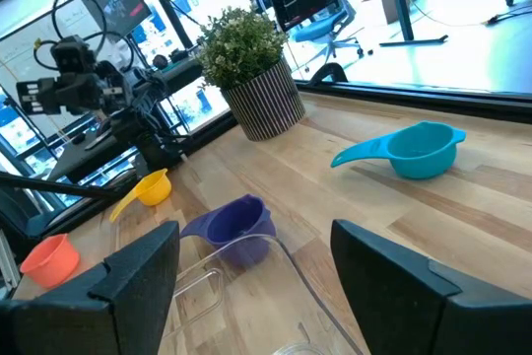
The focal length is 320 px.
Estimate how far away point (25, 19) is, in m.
2.40
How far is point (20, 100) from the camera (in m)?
0.54
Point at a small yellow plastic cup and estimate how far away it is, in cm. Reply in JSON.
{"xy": [151, 190], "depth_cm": 59.5}
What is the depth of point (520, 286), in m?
0.21
